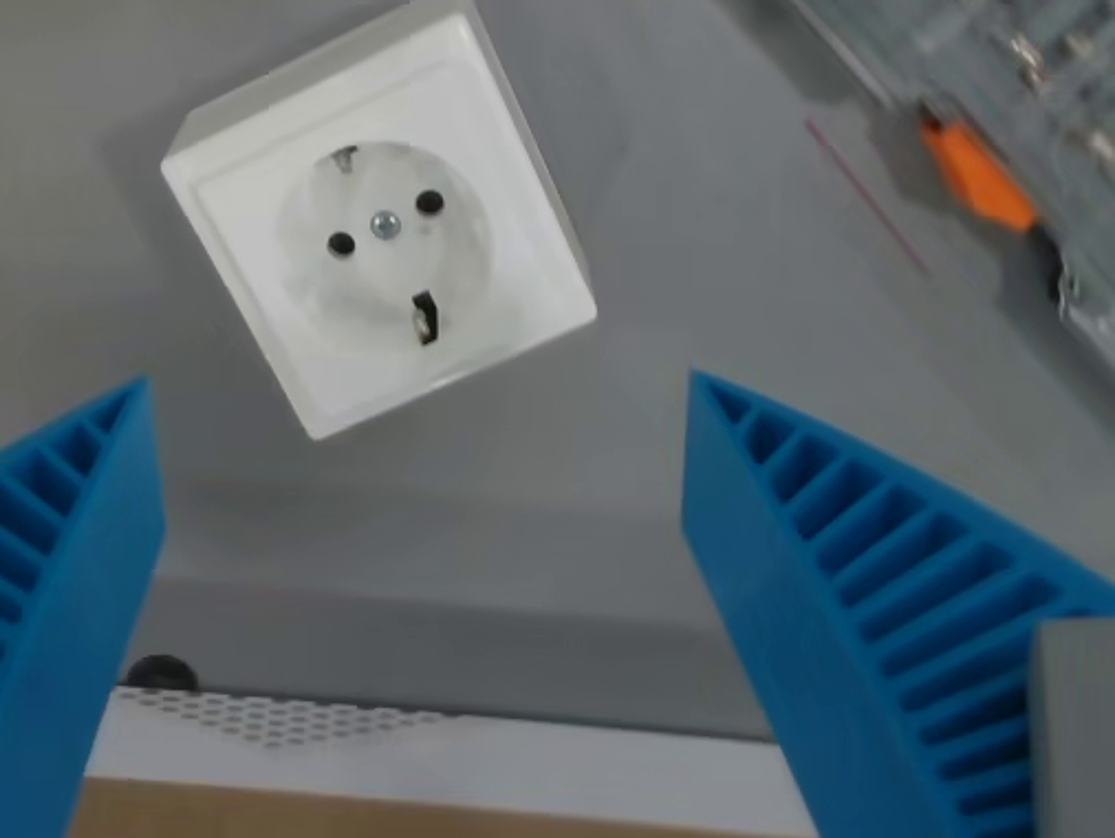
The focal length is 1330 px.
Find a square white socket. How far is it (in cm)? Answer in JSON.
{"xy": [446, 203], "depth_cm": 25.7}
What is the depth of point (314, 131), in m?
0.237
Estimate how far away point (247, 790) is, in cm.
30.8
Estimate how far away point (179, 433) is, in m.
0.313
